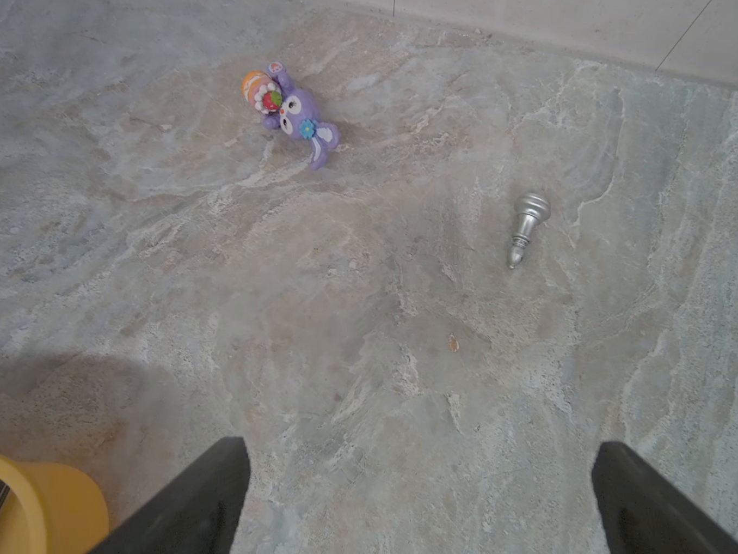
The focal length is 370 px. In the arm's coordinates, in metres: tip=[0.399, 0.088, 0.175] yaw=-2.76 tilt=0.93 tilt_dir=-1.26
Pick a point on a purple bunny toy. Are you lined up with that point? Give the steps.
Purple bunny toy: pixel (299, 121)
Going straight down, the gripper lands at: (396, 445)
Offset right in the image ≈ -0.089 m
Offset up in the image ≈ 0.214 m
Image right, in the arm's axes = (cos(yaw), sin(yaw)) = (cos(-2.76), sin(-2.76)) = (-0.928, -0.372)
Image up, in the arm's axes = (-sin(yaw), cos(yaw)) = (0.372, -0.928)
Move = offset right × image right + offset up × image up = -0.089 × (-0.928, -0.372) + 0.214 × (0.372, -0.928) = (0.162, -0.165) m
New position = tip + move = (0.399, 0.088) + (0.162, -0.165) = (0.561, -0.077) m
Length of the move = √(0.162² + (-0.165)²) = 0.231 m
Lined up (within 0.02 m)? 0.231 ≥ 0.02, so no
